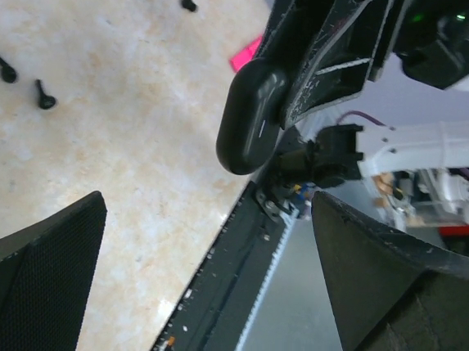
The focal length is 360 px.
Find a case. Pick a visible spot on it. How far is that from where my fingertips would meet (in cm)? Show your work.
Where the fingertips would meet: pixel (208, 200), depth ≈ 14.9 cm
Case: pixel (253, 118), depth ≈ 17.9 cm
Ahead = object depth − fingertip depth = 17.9 − 14.9 = 3.0 cm
Right of the fingertips ≈ 2.2 cm
Down from the fingertips ≈ -3.8 cm
Total distance = √(ahead² + right² + down²) = √(3.0² + 2.2² + (-3.8)²) = 5.3 cm
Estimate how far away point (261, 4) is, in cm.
69.1
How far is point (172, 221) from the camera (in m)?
0.443
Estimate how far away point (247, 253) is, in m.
0.528
